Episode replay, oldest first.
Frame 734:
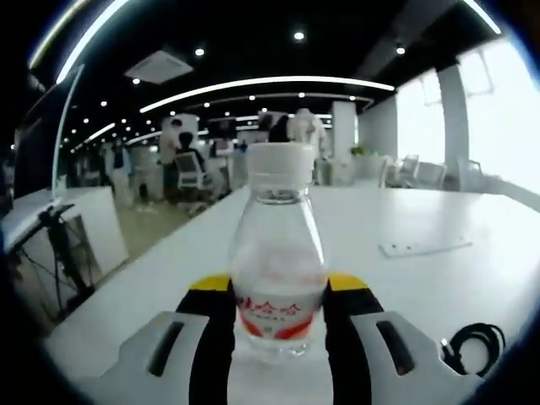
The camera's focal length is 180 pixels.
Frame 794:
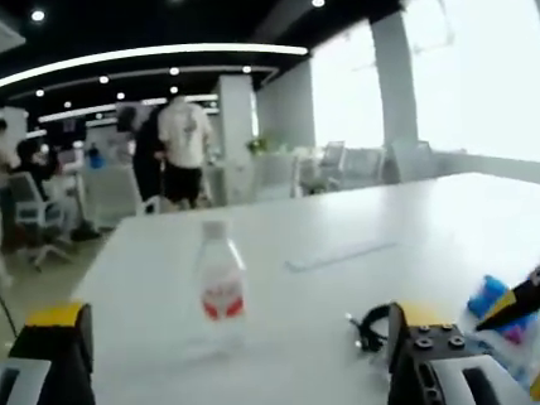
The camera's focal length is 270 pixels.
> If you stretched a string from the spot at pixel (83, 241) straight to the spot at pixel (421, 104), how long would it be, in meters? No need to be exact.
4.3
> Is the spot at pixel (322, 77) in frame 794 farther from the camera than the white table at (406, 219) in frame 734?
yes
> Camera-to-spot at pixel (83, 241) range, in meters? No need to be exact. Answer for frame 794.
2.8
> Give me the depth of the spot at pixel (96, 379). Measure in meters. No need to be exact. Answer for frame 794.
0.2
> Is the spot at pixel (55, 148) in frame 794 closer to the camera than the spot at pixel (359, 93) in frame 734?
yes
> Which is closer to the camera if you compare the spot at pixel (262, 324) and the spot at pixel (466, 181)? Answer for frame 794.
spot at pixel (262, 324)
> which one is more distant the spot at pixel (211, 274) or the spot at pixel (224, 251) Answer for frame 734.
spot at pixel (224, 251)
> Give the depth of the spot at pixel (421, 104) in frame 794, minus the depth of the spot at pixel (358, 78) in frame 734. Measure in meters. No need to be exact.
-0.8
